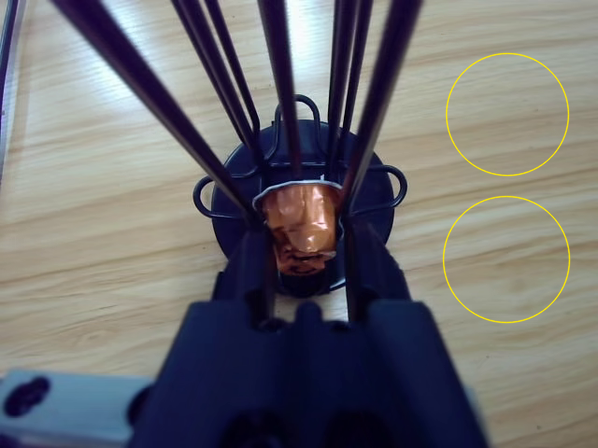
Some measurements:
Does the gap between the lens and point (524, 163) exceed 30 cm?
Nope

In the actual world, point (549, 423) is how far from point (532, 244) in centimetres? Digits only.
10.4

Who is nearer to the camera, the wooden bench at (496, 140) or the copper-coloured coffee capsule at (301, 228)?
copper-coloured coffee capsule

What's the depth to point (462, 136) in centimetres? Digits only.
18.3

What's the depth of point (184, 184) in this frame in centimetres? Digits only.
17.8

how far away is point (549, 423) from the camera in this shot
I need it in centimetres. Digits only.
15.2

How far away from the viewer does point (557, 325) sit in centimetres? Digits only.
16.2

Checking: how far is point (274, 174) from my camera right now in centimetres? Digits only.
16.4

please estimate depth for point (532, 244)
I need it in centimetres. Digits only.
17.0

